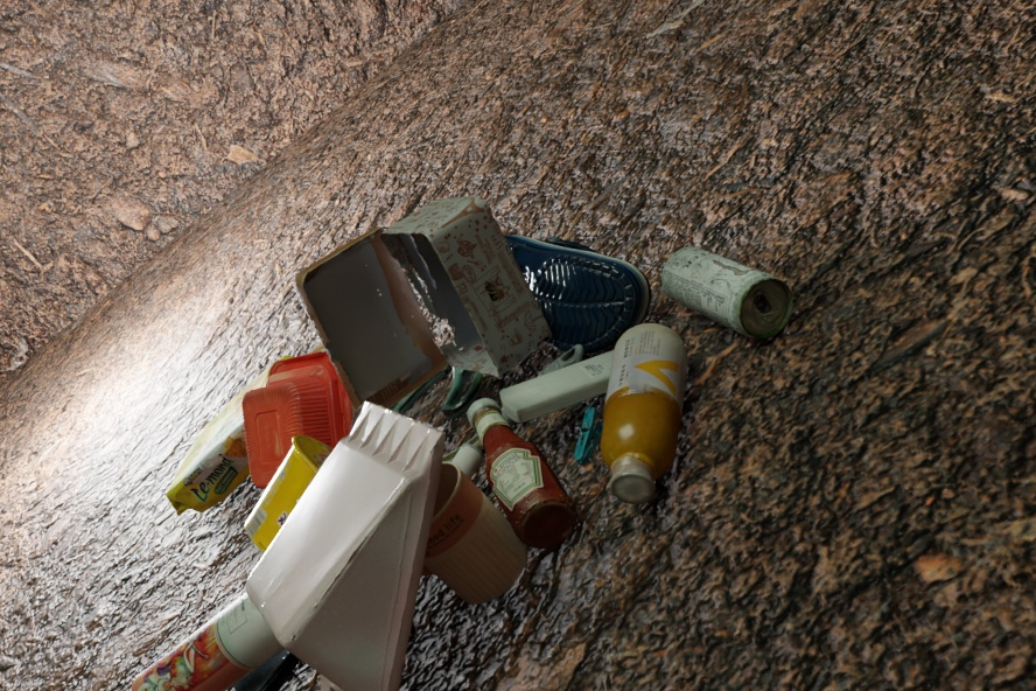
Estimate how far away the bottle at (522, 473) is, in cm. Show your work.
Edge pixels: (471, 404), (562, 543)
True size parallel to the image plane ~ 15.5 cm
Size in pixels = sqrt((562 - 471)**2 + (543 - 404)**2) = 166 px
Focal length ~ 1070 px
Distance from the camera = focal length * true size / size in pixels = 1070 * 15.5 / 166 = 99.9 cm
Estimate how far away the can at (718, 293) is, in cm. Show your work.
Edge pixels: (662, 269), (790, 316)
True size parallel to the image plane ~ 12.7 cm
Size in pixels = sqrt((790 - 662)**2 + (316 - 269)**2) = 136 px
Distance from the camera = focal length * true size / size in pixels = 1070 * 12.7 / 136 = 99.9 cm
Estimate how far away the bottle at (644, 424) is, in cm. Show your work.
Edge pixels: (655, 323), (631, 504)
True size parallel to the image plane ~ 15.9 cm
Size in pixels = sqrt((655 - 631)**2 + (504 - 323)**2) = 183 px
Distance from the camera = focal length * true size / size in pixels = 1070 * 15.9 / 183 = 93.0 cm
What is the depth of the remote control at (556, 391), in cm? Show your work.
Edge pixels: (502, 409), (610, 371)
True size parallel to the image plane ~ 11.2 cm
Size in pixels = sqrt((610 - 502)**2 + (409 - 371)**2) = 114 px
Distance from the camera = focal length * true size / size in pixels = 1070 * 11.2 / 114 = 105.1 cm
